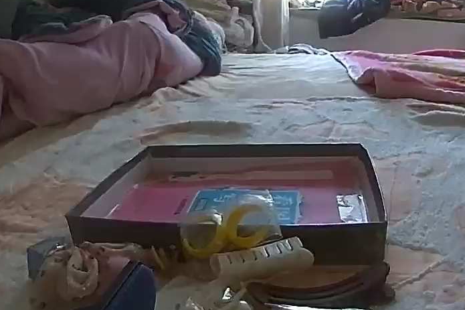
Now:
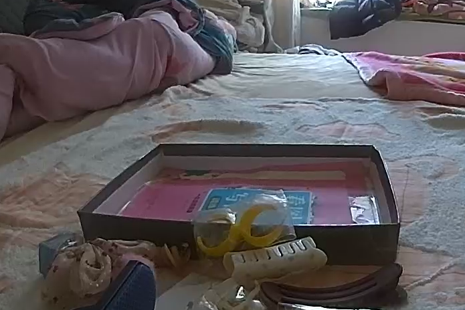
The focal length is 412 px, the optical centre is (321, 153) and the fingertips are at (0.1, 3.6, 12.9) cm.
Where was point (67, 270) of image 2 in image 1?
[55, 274]
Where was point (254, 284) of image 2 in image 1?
[240, 285]
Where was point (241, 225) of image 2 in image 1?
[227, 226]
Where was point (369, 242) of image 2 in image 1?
[357, 240]
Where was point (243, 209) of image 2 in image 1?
[229, 210]
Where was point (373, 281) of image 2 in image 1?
[360, 280]
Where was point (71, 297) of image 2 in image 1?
[59, 302]
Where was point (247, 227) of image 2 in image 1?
[234, 228]
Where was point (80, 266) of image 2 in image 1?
[67, 270]
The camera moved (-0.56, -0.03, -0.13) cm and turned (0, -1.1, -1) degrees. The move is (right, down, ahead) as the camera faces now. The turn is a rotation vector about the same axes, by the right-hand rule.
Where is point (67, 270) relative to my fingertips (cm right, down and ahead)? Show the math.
Same point in image 1: (55, 274)
Lens distortion: too large to triangulate
Depth by eye: about 24.6 cm
Right of the camera: about -18.2 cm
Down from the camera: about 8.4 cm
From the fingertips = (right, down, depth) - fingertips = (-18.2, 8.4, 24.6) - (0.1, 3.6, 12.9) = (-18.3, 4.8, 11.7) cm
Between the fingers? no
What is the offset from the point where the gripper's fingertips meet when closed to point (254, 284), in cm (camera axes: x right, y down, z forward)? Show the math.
Same point in image 1: (240, 285)
Lens distortion: small
Without the rotation = (240, 285) rotated by (0, 1.1, 1) degrees = (246, 283)
Disparity in x = 246 - 254 = -8 px, too small to triangulate
Depth by eye: about 29.4 cm
Right of the camera: about -5.0 cm
Down from the camera: about 9.8 cm
From the fingertips = (right, down, depth) - fingertips = (-5.0, 9.8, 29.4) - (0.1, 3.6, 12.9) = (-5.1, 6.2, 16.5) cm
Between the fingers? no
